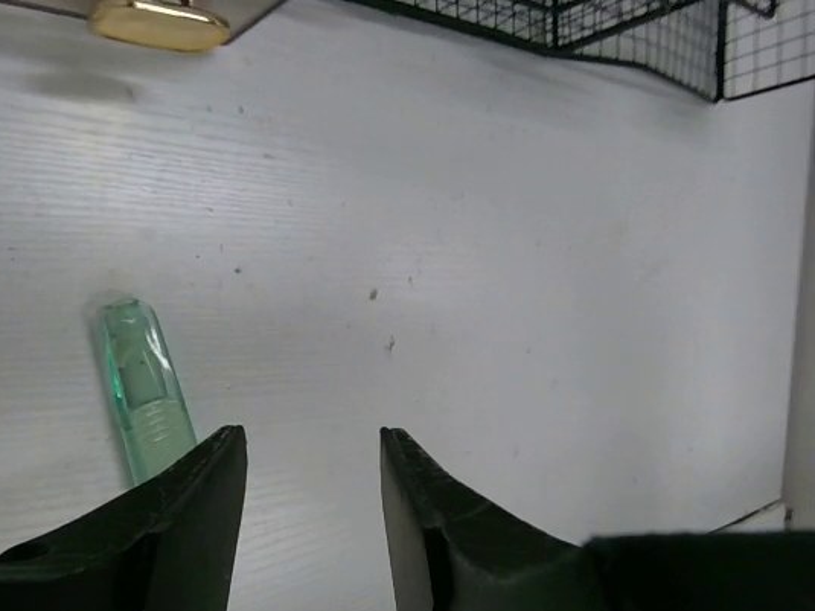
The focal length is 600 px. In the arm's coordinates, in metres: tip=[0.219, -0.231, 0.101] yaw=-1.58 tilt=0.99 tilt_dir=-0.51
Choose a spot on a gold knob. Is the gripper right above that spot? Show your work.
Gold knob: at (156, 23)
Spot straight below the gripper: (180, 408)
Offset right in the picture ≈ -0.019 m
Offset up in the picture ≈ 0.115 m
Picture right, in the arm's axes = (cos(yaw), sin(yaw)) = (cos(-1.58), sin(-1.58)) = (-0.009, -1.000)
Picture up, in the arm's axes = (-sin(yaw), cos(yaw)) = (1.000, -0.009)
Move = offset right * picture right + offset up * picture up = -0.019 * (-0.009, -1.000) + 0.115 * (1.000, -0.009) = (0.115, 0.018) m
New position = tip + move = (0.219, -0.231) + (0.115, 0.018) = (0.334, -0.213) m
Distance to move = sqrt(0.115^2 + 0.018^2) = 0.116 m
Lined up (within 0.02 m)? 0.116 >= 0.02, so no
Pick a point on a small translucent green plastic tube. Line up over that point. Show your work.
Small translucent green plastic tube: at (150, 410)
Spot straight below the gripper: (180, 408)
Offset right in the picture ≈ -0.012 m
Offset up in the picture ≈ 0.000 m
Picture right, in the arm's axes = (cos(yaw), sin(yaw)) = (cos(-1.58), sin(-1.58)) = (-0.009, -1.000)
Picture up, in the arm's axes = (-sin(yaw), cos(yaw)) = (1.000, -0.009)
Move = offset right * picture right + offset up * picture up = -0.012 * (-0.009, -1.000) + 0.000 * (1.000, -0.009) = (0.000, 0.012) m
New position = tip + move = (0.219, -0.231) + (0.000, 0.012) = (0.219, -0.219) m
Distance to move = sqrt(0.000^2 + 0.012^2) = 0.012 m
Lined up to begin with (within 0.02 m)? 0.012 < 0.02, so yes
